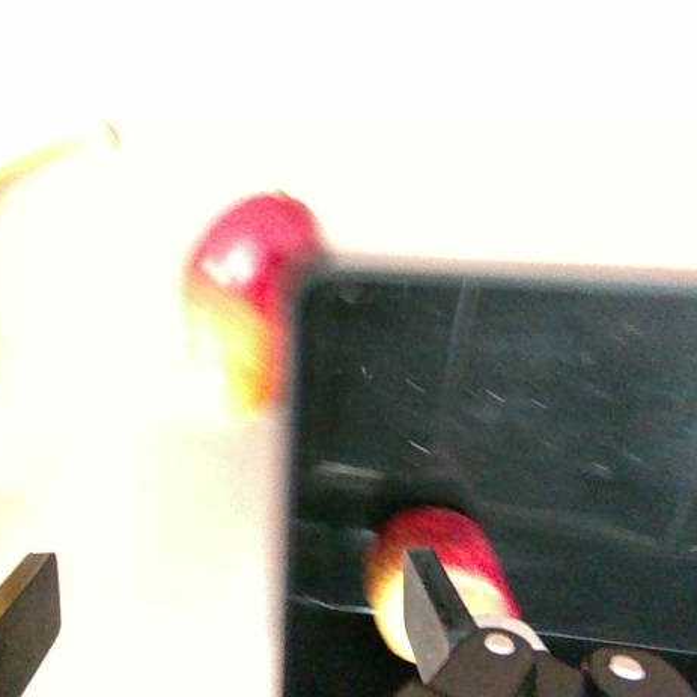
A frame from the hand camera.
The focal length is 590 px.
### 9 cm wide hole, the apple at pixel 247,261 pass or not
yes

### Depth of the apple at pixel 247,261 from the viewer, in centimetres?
25.1 cm

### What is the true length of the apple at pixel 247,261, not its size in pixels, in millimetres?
91 mm

